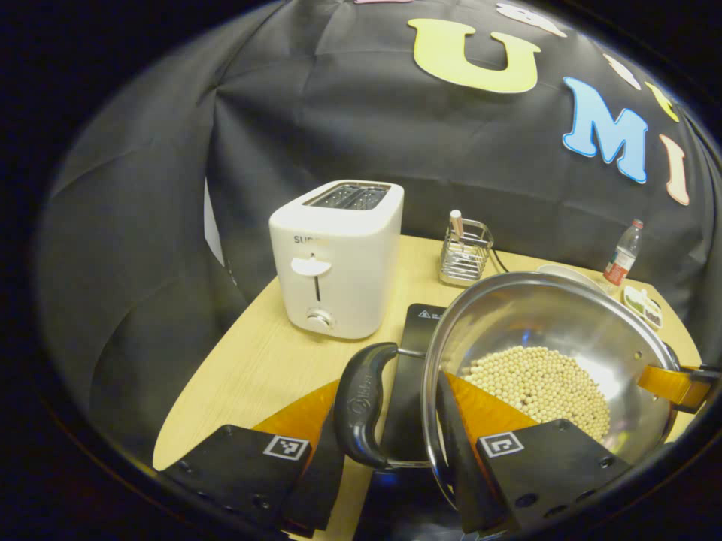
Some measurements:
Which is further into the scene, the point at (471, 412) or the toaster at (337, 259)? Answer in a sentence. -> In terms of distance to the camera, between the point at (471, 412) and the toaster at (337, 259) the larger belongs to the toaster at (337, 259).
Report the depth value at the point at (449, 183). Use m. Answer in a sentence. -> The point at (449, 183) sits 0.486 m from the camera.
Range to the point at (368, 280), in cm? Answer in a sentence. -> From where the picture was taken, the point at (368, 280) is about 24.8 cm away.
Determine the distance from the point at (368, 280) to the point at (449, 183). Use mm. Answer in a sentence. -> Measured point to point, the point at (368, 280) and the point at (449, 183) are 385 mm apart.
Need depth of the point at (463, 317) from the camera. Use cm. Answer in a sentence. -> In camera coordinates, the point at (463, 317) has a depth of 17.9 cm.
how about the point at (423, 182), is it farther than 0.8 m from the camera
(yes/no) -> No
